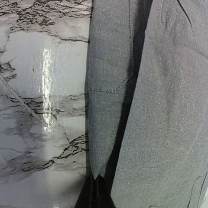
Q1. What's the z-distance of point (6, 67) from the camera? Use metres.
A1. Roughly 0.070 metres.

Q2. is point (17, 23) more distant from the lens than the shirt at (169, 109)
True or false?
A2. false

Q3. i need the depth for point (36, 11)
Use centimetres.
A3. I'd say 7.6 centimetres.

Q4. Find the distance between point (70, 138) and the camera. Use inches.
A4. 3.5 inches, roughly.

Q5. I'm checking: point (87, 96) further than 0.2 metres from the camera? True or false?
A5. false

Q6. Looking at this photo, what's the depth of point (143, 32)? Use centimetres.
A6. Estimated at 11.4 centimetres.

